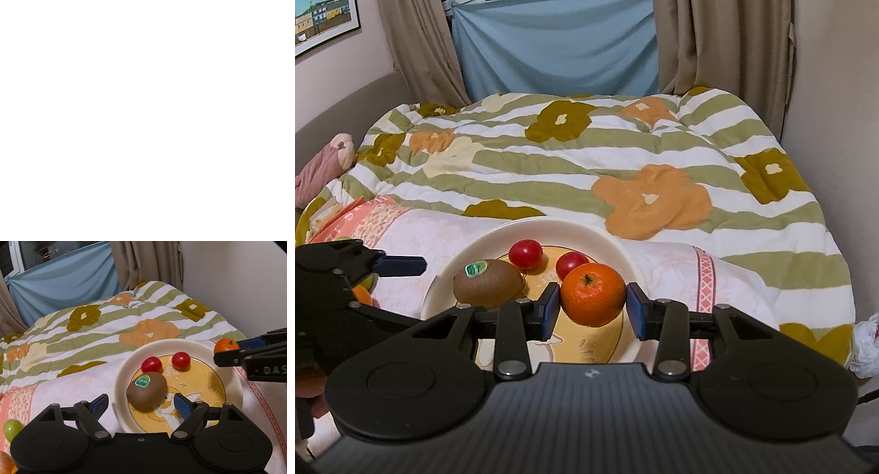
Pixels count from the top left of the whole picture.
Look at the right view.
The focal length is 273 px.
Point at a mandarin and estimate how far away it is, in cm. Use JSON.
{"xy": [591, 294], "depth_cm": 12.7}
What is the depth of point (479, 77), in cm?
137.7
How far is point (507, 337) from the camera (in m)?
0.07
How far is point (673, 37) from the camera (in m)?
0.87
